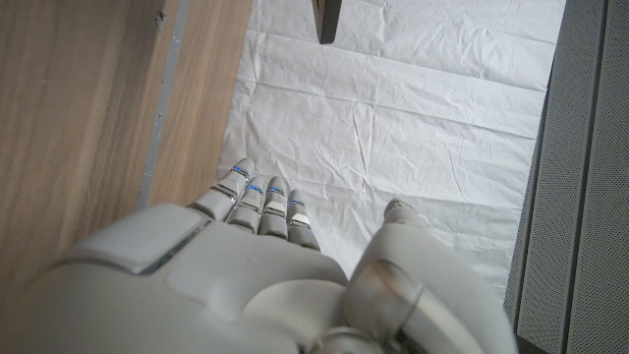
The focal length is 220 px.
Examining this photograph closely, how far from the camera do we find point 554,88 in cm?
117.2

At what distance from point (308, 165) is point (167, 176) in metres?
0.29

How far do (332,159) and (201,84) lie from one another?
305 mm

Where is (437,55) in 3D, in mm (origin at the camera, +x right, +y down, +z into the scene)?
(331, -303, 565)

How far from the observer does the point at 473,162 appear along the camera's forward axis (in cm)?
58.4

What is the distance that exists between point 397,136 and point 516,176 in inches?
14.45

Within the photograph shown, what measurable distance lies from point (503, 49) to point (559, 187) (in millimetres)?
972

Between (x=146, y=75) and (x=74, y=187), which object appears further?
(x=146, y=75)

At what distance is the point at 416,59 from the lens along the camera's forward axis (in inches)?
21.98

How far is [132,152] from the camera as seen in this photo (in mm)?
211

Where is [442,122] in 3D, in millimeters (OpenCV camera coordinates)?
(347, -145, 570)

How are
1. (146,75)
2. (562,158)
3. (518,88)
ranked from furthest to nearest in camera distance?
(562,158) → (518,88) → (146,75)

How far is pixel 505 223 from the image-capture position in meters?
0.61

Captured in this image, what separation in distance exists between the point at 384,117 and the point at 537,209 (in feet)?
4.09

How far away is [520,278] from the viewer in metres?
1.19

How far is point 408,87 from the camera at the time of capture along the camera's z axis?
1.828ft

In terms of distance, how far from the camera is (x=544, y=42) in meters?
0.60

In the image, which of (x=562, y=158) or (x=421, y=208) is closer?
(x=421, y=208)

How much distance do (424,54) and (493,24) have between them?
8.48 inches

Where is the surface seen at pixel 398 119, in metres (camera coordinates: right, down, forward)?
(0.225, -0.148, 0.554)

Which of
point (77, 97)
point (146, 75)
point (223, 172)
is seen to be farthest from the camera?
point (223, 172)

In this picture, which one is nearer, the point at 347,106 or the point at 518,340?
the point at 347,106

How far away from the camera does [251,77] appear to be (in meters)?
0.51
